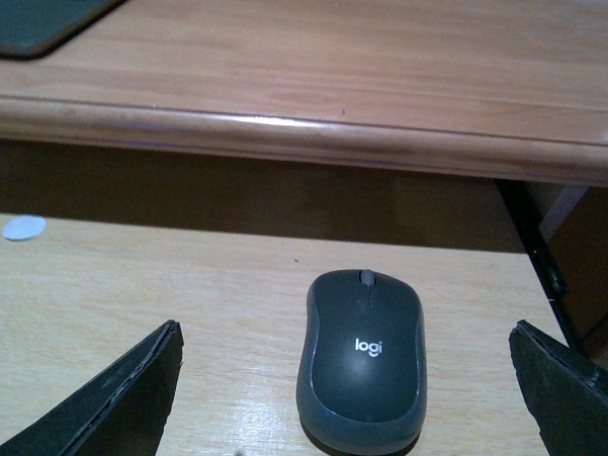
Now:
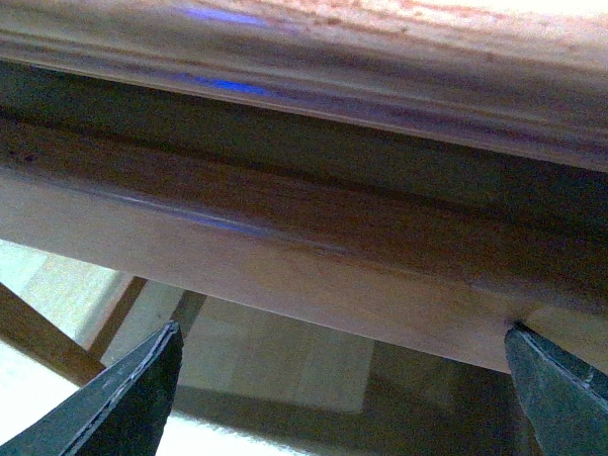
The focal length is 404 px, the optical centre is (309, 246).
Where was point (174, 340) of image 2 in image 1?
on the gripper
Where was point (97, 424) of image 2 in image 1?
on the gripper
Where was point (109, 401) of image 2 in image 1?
on the gripper
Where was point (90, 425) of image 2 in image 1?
on the gripper
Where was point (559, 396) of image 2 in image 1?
on the gripper
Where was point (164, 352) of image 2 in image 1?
on the gripper
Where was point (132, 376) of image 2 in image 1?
on the gripper
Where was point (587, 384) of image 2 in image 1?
on the gripper
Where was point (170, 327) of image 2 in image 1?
on the gripper
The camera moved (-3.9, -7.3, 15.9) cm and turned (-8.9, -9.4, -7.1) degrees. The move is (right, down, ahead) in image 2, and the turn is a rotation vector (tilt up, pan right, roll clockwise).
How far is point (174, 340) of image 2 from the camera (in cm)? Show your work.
In image 1: it moves with the camera, so can't triangulate
Depth ≈ 9.4 cm
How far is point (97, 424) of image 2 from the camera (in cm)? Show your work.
In image 1: it moves with the camera, so can't triangulate
Depth ≈ 6.7 cm
